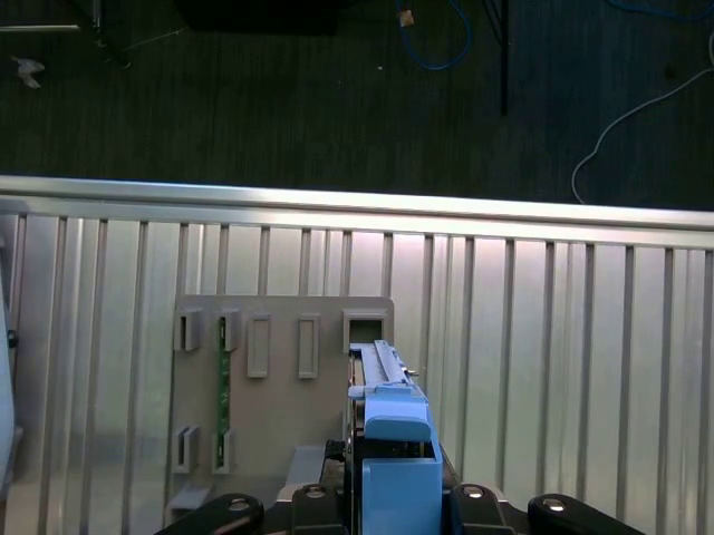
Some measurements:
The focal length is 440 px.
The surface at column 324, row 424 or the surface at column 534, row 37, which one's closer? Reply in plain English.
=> The surface at column 324, row 424, by the look of it.
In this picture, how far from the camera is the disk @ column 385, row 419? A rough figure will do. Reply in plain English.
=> It's 11 centimetres away.
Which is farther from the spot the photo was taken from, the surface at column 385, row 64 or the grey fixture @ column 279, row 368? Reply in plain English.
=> The surface at column 385, row 64 is further away.
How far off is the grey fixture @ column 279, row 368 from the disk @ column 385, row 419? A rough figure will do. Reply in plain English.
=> About 31 centimetres apart.
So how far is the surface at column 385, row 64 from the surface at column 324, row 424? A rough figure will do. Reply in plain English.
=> roughly 113 centimetres
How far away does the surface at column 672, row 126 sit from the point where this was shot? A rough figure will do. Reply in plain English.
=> Roughly 127 centimetres.
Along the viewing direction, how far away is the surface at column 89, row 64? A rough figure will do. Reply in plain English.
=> It's about 125 centimetres away.
